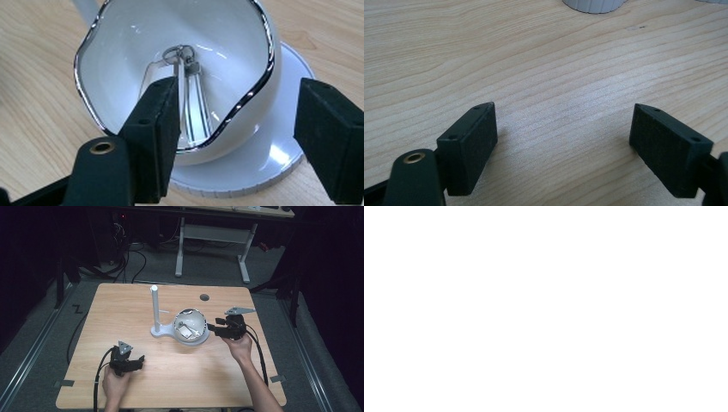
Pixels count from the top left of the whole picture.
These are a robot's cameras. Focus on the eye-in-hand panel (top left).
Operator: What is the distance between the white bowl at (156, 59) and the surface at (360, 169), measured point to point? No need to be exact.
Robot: about 20 cm
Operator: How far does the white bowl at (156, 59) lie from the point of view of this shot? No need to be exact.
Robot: about 25 cm
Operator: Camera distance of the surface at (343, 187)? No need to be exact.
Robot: about 7 cm
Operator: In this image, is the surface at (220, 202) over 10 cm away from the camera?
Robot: yes
